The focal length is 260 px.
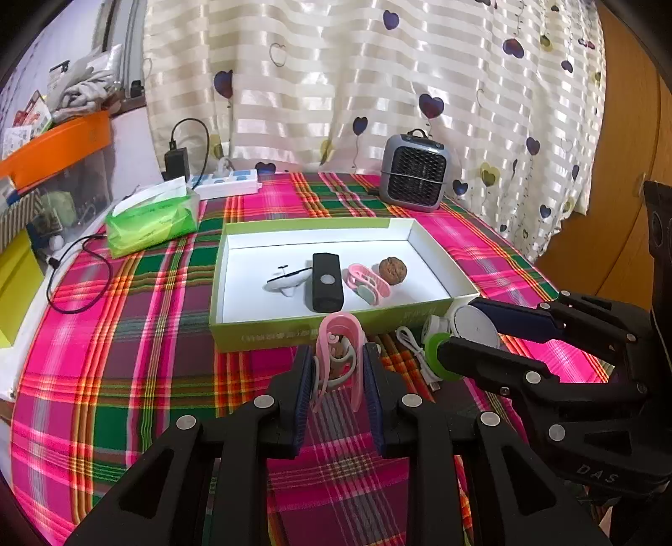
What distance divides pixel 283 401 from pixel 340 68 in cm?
57.1

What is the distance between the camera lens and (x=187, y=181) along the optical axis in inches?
15.59

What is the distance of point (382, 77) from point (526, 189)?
0.677m

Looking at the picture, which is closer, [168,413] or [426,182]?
[168,413]

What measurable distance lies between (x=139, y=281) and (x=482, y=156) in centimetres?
82.6

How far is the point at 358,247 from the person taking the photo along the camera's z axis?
321 millimetres

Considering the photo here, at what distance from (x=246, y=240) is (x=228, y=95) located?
347mm

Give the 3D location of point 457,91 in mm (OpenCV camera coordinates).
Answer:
(283, -452, 428)

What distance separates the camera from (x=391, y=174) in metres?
0.407

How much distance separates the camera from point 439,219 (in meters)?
0.438

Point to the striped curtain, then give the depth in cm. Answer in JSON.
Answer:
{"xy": [378, 84], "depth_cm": 41.3}

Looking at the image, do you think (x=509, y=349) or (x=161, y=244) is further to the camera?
(x=161, y=244)

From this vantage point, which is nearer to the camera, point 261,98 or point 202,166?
point 261,98

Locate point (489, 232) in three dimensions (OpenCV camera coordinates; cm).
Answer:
(30.3, -10.3, 43.7)

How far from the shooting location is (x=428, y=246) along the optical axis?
306mm

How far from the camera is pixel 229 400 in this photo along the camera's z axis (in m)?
0.160

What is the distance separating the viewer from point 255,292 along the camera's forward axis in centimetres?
24.3

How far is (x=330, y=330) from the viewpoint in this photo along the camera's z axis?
128mm
